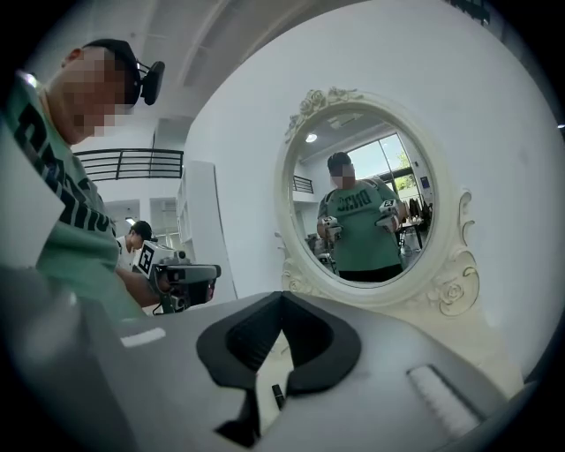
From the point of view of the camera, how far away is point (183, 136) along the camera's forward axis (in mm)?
2766

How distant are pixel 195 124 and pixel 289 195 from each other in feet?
8.23

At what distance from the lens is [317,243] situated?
1.547ft

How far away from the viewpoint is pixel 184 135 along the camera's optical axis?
109.44 inches

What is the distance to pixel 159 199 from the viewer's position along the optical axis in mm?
2201

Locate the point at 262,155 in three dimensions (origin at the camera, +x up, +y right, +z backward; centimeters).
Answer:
(33.6, -9.7, -60.0)

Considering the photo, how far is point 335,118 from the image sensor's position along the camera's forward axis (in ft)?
1.18

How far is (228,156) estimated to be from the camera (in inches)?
33.78

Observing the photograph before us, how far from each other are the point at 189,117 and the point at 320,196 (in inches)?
188.80

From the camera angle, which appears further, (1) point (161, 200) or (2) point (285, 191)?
(1) point (161, 200)

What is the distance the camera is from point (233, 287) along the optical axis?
1.02m

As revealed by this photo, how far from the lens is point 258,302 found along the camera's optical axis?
0.301 ft

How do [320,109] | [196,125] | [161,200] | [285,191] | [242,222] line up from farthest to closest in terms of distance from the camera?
[161,200] > [196,125] > [242,222] > [285,191] > [320,109]

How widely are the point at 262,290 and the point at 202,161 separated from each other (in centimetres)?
113.5

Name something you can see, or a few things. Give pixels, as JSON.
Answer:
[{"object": "lipstick", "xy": [277, 395]}]

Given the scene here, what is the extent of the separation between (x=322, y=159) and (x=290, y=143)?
0.426 ft

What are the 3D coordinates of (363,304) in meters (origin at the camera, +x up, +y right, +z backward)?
(-0.230, 0.234, -0.319)

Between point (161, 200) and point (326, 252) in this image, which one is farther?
point (161, 200)
